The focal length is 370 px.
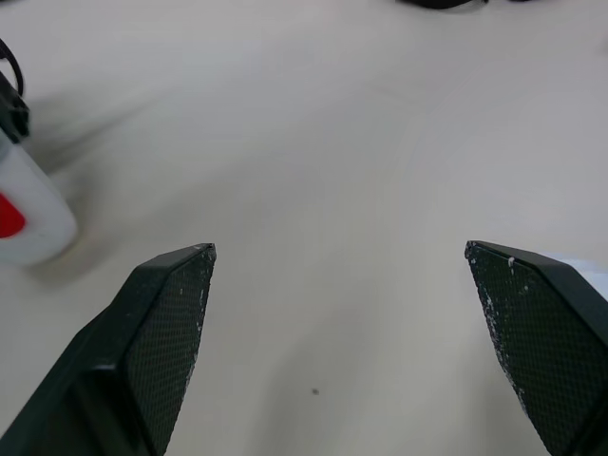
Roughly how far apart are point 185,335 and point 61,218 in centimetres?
16.7

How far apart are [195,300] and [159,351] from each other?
0.069 ft

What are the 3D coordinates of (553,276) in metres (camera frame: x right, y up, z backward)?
(0.048, -0.009, -0.070)

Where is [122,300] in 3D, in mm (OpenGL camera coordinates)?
(-33, -13, -65)

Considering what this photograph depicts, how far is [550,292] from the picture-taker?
0.067 meters

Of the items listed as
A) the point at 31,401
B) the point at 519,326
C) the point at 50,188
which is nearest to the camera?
the point at 31,401

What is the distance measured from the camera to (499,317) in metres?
0.086

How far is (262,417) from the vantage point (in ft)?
0.393

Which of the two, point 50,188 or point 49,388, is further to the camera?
point 50,188

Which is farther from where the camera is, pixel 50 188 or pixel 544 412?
pixel 50 188

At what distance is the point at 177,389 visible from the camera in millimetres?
73

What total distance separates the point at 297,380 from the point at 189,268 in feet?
0.220

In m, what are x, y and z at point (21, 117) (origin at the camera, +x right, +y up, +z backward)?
(-0.160, 0.063, -0.205)

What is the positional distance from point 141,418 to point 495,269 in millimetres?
80

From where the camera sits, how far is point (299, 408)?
0.122 m

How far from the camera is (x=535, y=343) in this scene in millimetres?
72

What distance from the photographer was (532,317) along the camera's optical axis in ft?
0.239

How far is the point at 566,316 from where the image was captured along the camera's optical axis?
63mm

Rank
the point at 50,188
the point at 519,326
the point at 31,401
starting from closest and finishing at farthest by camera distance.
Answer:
the point at 31,401 < the point at 519,326 < the point at 50,188

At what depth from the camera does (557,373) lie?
6.5 centimetres

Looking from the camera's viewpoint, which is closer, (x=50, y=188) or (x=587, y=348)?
(x=587, y=348)

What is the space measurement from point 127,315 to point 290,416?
79mm
